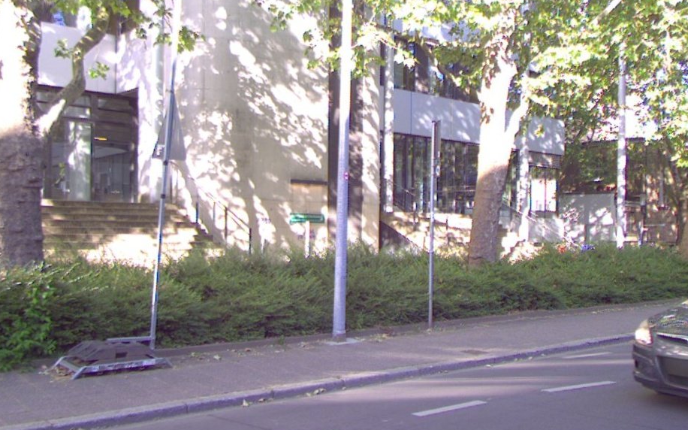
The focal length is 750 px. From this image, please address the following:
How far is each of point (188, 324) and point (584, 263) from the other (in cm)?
1051

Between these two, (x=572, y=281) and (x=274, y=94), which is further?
(x=274, y=94)

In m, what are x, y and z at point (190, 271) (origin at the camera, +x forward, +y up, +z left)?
(10.46, -0.76, 2.18)

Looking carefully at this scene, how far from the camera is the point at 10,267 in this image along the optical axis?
8129 millimetres

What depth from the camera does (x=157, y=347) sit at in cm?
883

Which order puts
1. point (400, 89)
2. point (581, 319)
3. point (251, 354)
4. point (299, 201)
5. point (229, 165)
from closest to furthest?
point (251, 354), point (581, 319), point (229, 165), point (299, 201), point (400, 89)

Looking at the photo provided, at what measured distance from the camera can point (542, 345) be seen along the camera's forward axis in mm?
10709

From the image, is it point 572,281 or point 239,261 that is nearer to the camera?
point 239,261

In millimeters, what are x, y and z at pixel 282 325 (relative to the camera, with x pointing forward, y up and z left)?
(10170, -1447, 846)

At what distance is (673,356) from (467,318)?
591 cm

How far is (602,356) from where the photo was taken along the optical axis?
32.9 feet

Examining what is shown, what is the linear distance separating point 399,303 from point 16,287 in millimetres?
5808

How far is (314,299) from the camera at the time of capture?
36.3 ft

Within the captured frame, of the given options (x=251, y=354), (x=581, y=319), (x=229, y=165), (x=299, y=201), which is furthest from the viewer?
(x=299, y=201)

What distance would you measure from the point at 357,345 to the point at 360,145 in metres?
12.4

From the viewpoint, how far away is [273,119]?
19.9m

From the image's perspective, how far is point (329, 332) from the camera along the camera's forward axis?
10.6 metres

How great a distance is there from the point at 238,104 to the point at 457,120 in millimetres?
15158

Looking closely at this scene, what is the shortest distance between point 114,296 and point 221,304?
5.00 ft

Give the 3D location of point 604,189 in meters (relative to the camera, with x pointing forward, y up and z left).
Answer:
(46.06, 1.52, -15.88)

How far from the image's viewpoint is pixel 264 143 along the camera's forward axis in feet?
64.7

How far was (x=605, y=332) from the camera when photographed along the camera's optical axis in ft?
39.5

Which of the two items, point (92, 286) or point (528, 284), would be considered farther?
point (528, 284)
